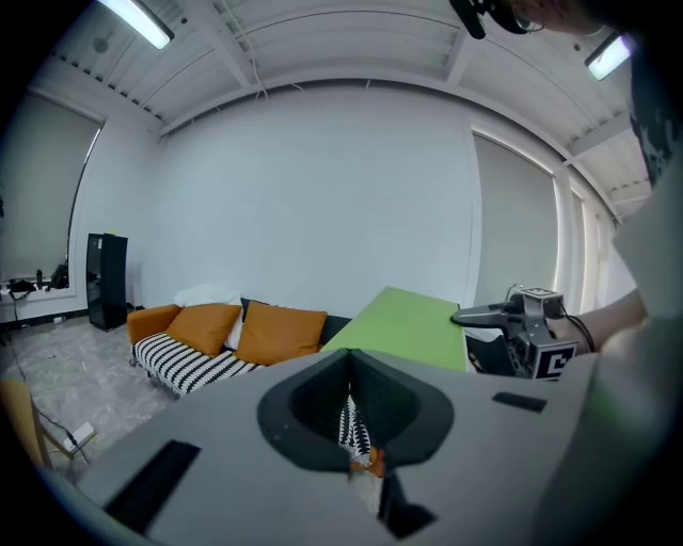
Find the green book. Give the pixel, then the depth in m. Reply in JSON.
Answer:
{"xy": [411, 325], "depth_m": 0.207}

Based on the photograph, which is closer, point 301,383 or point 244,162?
point 301,383

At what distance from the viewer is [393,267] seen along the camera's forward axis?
1023 millimetres

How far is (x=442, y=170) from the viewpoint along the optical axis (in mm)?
954

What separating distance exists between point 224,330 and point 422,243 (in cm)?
139.9

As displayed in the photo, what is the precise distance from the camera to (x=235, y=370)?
68.3cm

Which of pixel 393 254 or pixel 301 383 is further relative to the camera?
pixel 393 254

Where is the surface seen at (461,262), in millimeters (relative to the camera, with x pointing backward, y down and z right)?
(-981, -73, 817)

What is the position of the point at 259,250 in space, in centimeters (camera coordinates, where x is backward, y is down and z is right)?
(-110.0, -17.1, -62.0)

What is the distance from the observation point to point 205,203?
1.140 meters

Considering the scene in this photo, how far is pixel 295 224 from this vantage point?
1.071m

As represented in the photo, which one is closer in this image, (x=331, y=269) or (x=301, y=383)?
(x=301, y=383)

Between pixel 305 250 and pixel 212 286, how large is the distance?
818 mm

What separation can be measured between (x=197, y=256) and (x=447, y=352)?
1.768 meters

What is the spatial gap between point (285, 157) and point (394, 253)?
1106 mm

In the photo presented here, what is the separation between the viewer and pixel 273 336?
0.842 metres

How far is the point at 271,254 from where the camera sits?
1.093m

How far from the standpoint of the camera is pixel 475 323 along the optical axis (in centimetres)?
19.8
